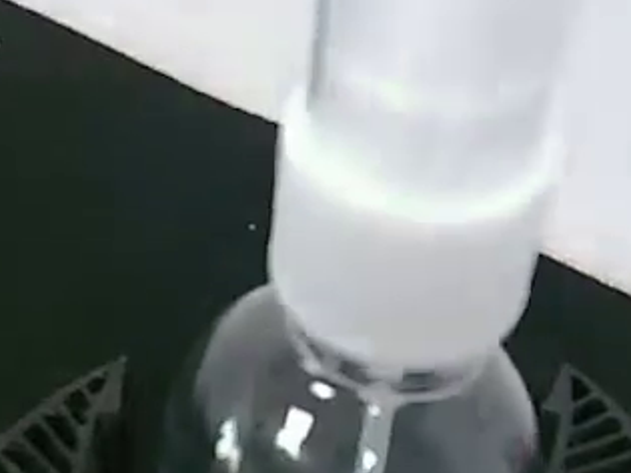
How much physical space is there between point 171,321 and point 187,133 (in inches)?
2.96

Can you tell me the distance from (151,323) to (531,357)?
0.10 meters

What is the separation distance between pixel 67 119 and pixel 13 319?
0.260 feet

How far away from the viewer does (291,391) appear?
3.97 inches

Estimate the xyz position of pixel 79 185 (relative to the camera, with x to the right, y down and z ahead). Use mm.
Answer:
(-68, -15, 256)

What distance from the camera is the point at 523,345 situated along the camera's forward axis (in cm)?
24.2

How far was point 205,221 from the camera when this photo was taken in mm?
253

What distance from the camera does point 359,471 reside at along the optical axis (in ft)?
0.33

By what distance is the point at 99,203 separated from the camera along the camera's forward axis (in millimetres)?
252

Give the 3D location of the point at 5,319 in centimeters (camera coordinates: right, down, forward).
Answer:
(-7.6, 2.1, 21.8)

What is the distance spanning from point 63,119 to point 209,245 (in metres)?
0.07

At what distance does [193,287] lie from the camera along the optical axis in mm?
235

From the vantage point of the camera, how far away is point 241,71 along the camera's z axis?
307 mm

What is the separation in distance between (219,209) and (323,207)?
0.17 m

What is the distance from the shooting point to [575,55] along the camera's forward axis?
0.847 feet

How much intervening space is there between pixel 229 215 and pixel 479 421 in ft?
0.52

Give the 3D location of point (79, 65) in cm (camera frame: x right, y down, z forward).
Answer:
(-7.8, -5.6, 29.4)

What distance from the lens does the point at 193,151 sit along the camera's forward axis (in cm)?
27.4
